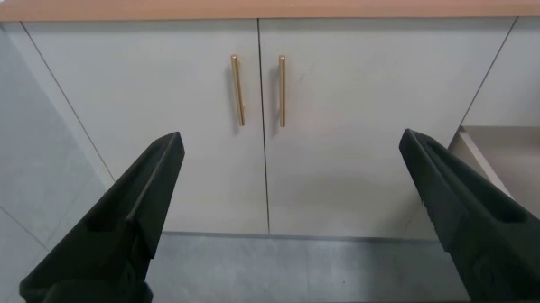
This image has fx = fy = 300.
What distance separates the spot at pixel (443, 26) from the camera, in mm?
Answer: 469
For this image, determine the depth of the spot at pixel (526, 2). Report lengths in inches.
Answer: 17.1
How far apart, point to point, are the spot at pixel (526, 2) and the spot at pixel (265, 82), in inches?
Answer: 17.2
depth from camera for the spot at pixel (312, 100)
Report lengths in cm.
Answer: 58.1
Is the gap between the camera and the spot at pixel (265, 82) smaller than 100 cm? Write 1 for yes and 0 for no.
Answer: 1
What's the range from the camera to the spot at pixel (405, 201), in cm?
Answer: 78.4
